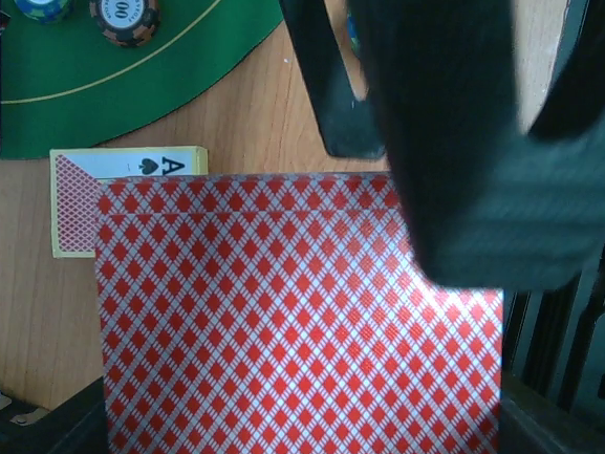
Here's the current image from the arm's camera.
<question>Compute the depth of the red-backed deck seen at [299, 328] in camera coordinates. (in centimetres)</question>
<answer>6.3 centimetres</answer>
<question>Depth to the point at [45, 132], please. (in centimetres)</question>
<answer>25.9 centimetres</answer>
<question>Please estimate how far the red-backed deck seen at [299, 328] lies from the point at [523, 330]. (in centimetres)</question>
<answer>24.4 centimetres</answer>
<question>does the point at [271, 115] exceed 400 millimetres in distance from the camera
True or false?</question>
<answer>false</answer>
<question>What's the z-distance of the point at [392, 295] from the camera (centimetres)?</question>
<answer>6.3 centimetres</answer>
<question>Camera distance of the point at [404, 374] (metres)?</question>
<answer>0.065 metres</answer>
